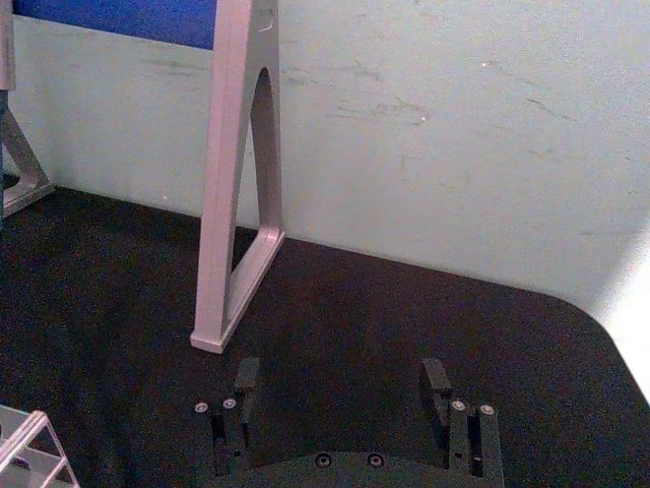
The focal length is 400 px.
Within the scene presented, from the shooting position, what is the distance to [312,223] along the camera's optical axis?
0.436 meters

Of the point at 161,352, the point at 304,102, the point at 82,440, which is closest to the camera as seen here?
the point at 82,440

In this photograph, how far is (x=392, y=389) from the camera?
11.78 inches

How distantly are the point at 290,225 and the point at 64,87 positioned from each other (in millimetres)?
276

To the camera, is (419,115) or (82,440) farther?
(419,115)

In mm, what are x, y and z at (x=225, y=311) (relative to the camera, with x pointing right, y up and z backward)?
(-72, -50, -299)

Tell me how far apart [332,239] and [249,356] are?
17.6 centimetres

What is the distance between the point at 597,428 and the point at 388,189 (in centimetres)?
25.8

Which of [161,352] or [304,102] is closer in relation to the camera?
[161,352]

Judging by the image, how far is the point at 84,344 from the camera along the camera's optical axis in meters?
0.298

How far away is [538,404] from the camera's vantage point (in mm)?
304

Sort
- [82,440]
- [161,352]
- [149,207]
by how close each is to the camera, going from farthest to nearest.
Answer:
[149,207], [161,352], [82,440]

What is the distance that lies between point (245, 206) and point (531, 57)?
30.4 centimetres

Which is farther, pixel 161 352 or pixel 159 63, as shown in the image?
pixel 159 63

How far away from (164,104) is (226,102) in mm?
198

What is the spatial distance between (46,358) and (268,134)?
234 millimetres

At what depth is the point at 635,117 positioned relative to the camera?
326mm

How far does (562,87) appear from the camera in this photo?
32.4cm

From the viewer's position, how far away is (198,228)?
43.9 cm

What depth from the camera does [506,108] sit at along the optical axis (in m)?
0.339

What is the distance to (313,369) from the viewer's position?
1.000ft

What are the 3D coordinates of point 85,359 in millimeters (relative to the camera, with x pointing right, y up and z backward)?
(-172, -83, -287)

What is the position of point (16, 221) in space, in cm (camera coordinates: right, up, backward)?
(-31.8, 2.4, -41.2)
